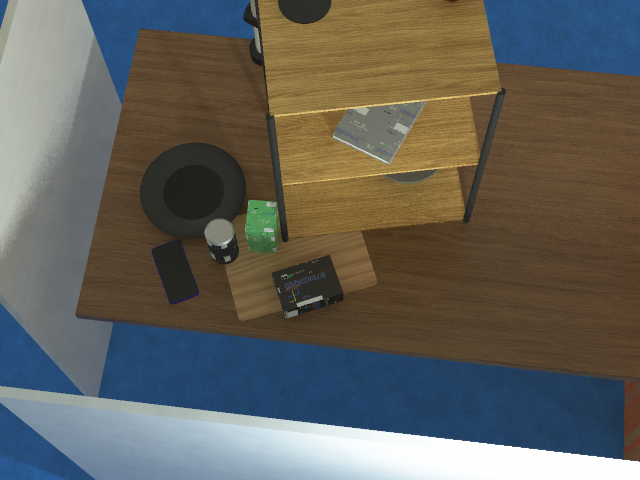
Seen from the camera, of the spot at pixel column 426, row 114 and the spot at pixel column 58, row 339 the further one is the spot at pixel column 58, row 339.
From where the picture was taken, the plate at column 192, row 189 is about two hundred forty-eight centimetres away.
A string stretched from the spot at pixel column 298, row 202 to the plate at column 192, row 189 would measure twenty-five centimetres.
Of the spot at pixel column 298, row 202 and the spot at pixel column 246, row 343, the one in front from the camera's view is the spot at pixel column 298, row 202.
